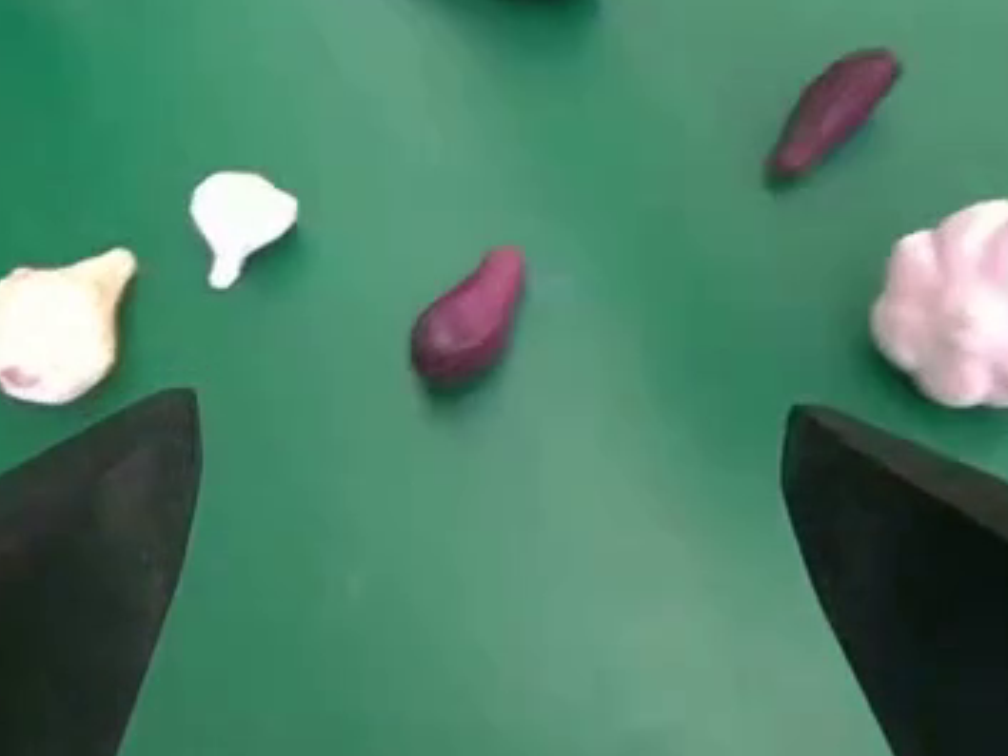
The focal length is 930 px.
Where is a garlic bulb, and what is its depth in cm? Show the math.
Location: (47, 312)
Opposite edges: (44, 269), (71, 401)
Size in pixels = sqrt((71 - 44)^2 + (401 - 269)^2) = 135 px
True size ≈ 4.3 cm
Distance from the camera = focal length * true size / size in pixels = 930 * 4.3 / 135 = 29.6 cm
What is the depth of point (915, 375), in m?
0.266
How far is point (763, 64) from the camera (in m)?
0.351
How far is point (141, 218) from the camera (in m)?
0.353
